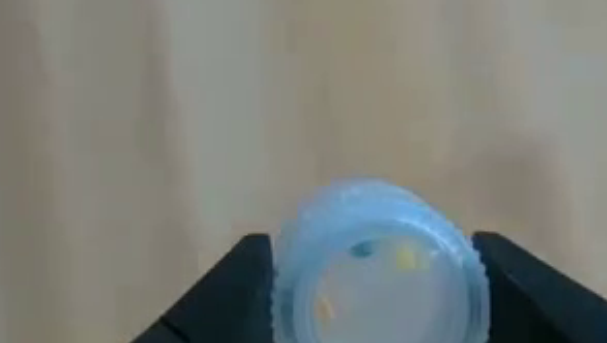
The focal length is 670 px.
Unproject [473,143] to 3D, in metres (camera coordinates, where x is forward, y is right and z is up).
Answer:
(0.247, 0.063, 0.010)

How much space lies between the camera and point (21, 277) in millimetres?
227

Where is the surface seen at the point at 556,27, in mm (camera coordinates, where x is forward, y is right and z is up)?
(255, 98, 55)

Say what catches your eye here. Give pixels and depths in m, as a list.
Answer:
- small medicine bottle (372, 325): 0.092 m

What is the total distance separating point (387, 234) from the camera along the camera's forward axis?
3.64 inches

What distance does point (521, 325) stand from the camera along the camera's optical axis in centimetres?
8.4

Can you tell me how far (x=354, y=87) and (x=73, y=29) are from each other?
0.331 feet

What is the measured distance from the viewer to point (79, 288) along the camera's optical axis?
22.9cm

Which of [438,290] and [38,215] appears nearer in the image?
[438,290]

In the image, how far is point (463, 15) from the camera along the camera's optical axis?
9.89 inches

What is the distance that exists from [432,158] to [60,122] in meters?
0.132

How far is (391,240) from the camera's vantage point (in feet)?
0.303

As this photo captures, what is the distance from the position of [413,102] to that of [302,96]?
4.1 cm

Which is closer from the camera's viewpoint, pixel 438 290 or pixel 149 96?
pixel 438 290

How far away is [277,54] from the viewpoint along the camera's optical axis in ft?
0.796

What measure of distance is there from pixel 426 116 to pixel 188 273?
0.334 feet

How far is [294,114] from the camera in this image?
0.792 feet
